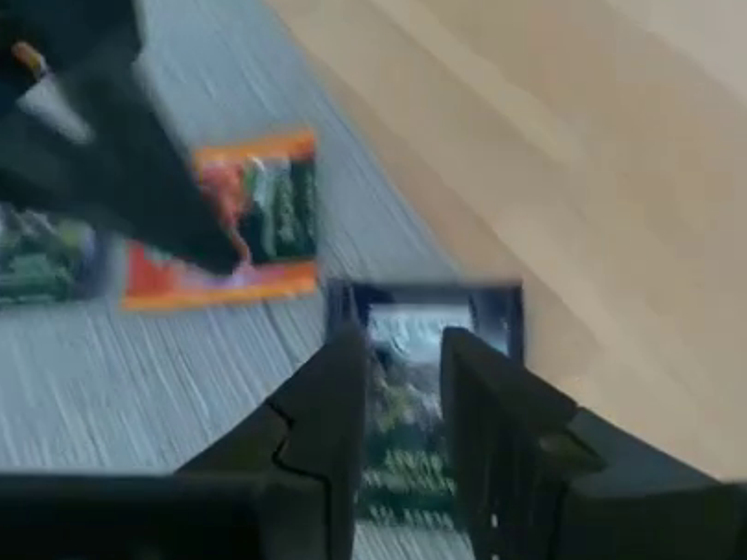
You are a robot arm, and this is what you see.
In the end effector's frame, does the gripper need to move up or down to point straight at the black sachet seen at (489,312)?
down
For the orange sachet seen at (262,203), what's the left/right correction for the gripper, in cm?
left 4.4 centimetres
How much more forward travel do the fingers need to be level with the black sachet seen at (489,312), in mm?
~77 millimetres
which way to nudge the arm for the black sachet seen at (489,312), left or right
right
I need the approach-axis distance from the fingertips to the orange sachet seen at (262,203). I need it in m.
~0.124 metres
